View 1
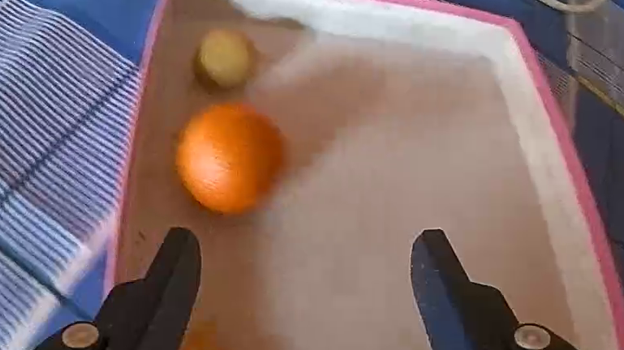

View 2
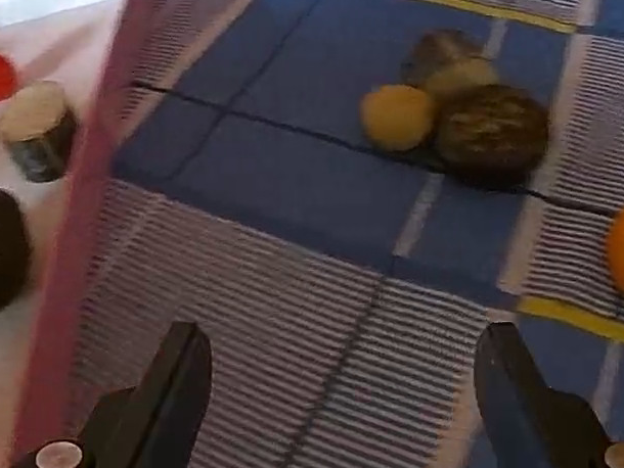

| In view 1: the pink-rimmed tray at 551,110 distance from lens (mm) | 224 |
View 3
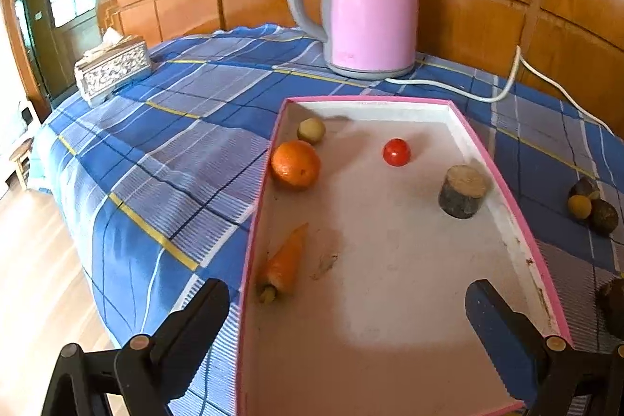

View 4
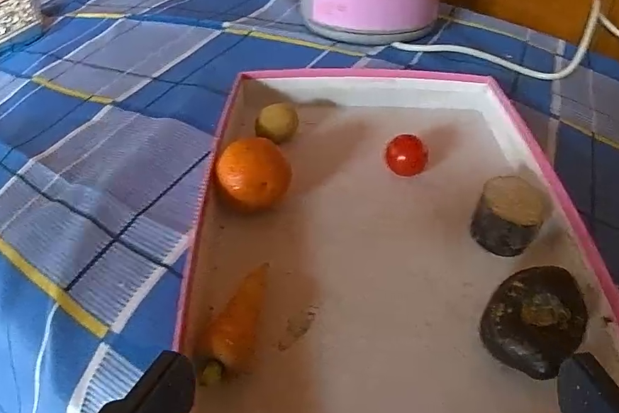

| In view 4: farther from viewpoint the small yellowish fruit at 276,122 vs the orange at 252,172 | small yellowish fruit |
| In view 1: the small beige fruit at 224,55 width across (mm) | 26 |
